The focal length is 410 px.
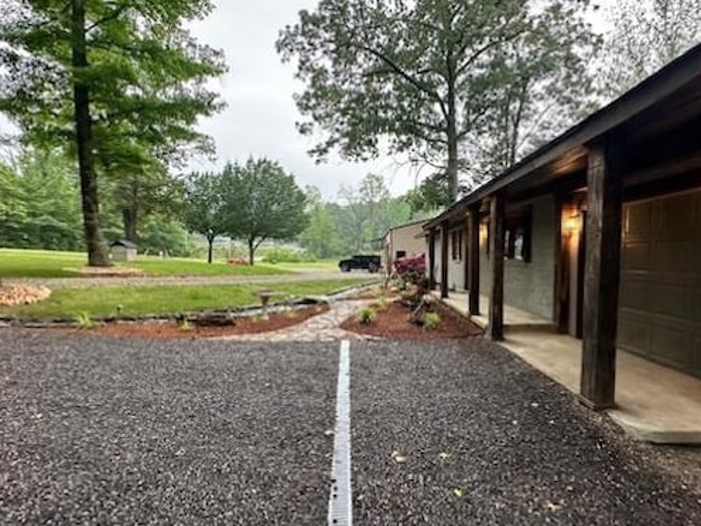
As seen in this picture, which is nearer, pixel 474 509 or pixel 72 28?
pixel 474 509

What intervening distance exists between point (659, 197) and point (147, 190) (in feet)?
92.9

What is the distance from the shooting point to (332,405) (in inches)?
141

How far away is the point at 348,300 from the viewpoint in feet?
35.7

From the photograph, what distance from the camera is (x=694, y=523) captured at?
1822mm

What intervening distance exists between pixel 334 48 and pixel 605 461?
55.8 ft

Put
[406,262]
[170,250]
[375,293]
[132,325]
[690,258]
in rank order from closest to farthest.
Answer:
1. [690,258]
2. [132,325]
3. [375,293]
4. [406,262]
5. [170,250]

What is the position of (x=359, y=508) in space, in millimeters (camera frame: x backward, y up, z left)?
(-2072, -1271, -53)

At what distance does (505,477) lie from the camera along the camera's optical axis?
231cm

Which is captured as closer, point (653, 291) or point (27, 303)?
point (653, 291)

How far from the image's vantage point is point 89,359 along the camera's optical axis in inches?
193

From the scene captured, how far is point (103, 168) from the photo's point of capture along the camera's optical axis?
50.8ft

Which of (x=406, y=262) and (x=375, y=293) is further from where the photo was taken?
(x=406, y=262)

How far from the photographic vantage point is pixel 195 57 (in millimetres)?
14115

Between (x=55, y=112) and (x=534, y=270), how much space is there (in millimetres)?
15126

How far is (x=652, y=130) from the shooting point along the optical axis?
10.4ft

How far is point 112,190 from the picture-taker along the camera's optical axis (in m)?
27.9

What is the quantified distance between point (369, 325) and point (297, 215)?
25.0m

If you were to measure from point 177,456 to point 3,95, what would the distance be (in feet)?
49.3

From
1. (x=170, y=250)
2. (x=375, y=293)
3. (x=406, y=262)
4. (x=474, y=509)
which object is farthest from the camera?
(x=170, y=250)

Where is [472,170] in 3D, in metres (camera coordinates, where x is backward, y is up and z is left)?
(-18.48, 4.17, -5.60)

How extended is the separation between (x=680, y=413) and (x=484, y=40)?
50.7 feet

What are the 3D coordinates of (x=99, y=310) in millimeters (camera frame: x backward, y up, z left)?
(-7769, -877, 4491)
